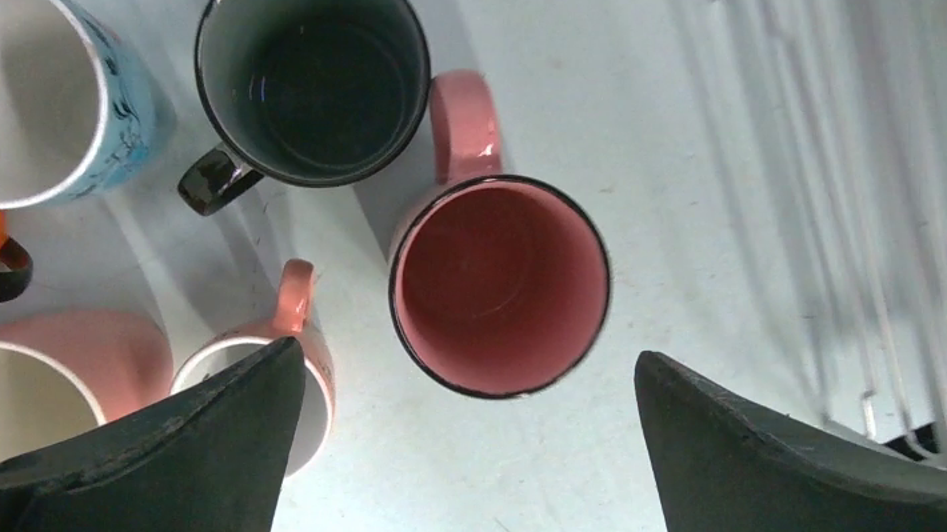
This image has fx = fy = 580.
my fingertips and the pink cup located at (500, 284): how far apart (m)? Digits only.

0.186

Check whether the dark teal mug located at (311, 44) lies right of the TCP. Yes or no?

no

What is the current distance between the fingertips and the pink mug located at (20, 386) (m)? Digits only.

0.261

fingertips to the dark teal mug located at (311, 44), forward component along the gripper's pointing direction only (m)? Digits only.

0.204

